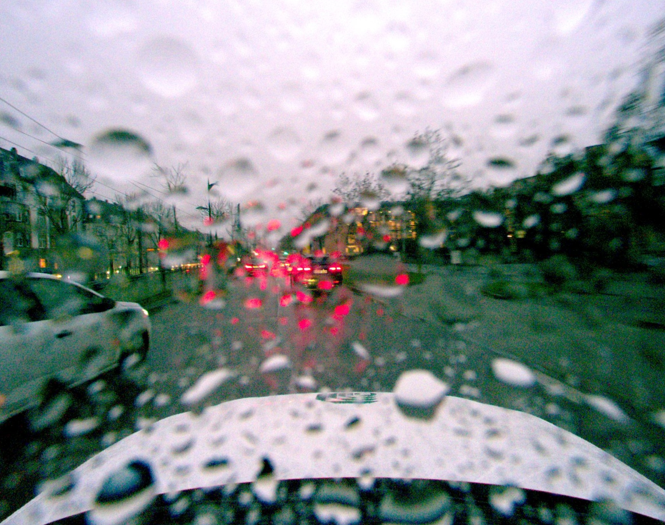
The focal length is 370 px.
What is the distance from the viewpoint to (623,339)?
5.77m

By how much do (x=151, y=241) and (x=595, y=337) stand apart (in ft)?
178

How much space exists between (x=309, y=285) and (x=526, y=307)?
23.5ft

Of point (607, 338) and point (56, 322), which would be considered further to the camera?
point (607, 338)

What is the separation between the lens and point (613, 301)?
29.5ft

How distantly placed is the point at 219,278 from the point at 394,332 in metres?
20.0

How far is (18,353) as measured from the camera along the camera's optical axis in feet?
11.0

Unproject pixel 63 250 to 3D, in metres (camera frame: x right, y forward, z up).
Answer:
(-19.69, 27.81, 0.92)

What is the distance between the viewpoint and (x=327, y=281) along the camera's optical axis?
13671mm

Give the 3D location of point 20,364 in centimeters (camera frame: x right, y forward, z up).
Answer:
(-269, 332, -87)

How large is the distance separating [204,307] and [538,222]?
19829 mm

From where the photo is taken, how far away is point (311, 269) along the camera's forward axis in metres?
13.6

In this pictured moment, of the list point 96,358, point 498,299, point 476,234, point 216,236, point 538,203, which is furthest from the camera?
point 476,234

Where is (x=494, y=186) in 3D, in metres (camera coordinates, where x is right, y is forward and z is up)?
(12.34, 27.80, 5.70)

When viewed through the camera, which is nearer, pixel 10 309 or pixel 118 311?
pixel 10 309

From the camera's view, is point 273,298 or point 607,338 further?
point 273,298

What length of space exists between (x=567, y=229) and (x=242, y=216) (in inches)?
1239

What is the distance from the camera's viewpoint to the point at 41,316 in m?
3.54

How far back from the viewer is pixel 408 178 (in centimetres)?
1893

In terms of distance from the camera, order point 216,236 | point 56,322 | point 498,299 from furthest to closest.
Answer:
point 216,236 → point 498,299 → point 56,322

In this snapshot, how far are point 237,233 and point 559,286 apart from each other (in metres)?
35.3

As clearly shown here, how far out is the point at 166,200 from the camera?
60.1 feet

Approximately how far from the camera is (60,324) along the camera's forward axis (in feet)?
12.8
